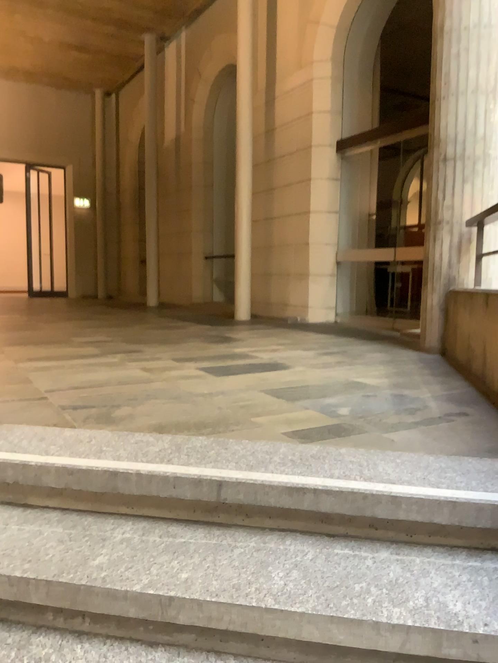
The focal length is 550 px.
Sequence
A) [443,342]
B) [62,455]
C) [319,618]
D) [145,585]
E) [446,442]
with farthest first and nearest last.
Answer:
[443,342] → [446,442] → [62,455] → [145,585] → [319,618]

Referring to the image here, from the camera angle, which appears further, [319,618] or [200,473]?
[200,473]

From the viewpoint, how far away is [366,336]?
4.80 metres

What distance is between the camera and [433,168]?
154 inches

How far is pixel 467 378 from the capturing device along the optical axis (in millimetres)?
3021

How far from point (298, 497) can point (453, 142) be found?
3.13 meters

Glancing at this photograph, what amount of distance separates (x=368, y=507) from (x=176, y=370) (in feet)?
6.11

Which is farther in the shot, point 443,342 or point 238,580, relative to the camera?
point 443,342

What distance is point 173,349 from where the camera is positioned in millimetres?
3967

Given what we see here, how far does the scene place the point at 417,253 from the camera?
14.3 ft

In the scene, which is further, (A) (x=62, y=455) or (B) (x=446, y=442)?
(B) (x=446, y=442)

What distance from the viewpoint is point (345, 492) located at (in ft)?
4.79

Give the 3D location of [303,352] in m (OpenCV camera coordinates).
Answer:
(0.39, 0.20, 3.90)

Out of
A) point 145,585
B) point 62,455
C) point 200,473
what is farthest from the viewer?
point 62,455

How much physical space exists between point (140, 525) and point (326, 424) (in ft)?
2.67

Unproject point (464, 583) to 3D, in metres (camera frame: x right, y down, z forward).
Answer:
(0.50, 0.59, 1.27)

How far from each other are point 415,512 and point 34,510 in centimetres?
110

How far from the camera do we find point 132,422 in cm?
208

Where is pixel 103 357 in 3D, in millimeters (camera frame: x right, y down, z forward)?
(-921, 212, 3545)

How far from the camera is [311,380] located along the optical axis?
9.52 feet

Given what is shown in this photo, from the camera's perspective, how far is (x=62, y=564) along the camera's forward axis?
135 centimetres

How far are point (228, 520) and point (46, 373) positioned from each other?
5.79 feet

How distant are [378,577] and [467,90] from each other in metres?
3.45
